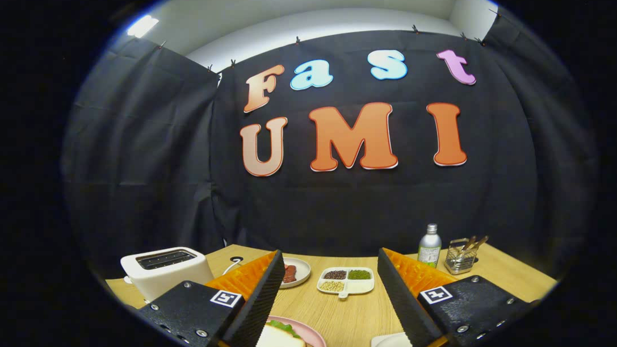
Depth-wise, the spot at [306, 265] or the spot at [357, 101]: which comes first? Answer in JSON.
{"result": "spot at [306, 265]"}
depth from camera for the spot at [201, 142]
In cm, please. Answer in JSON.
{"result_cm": 101.2}
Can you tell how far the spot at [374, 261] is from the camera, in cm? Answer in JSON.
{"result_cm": 53.0}
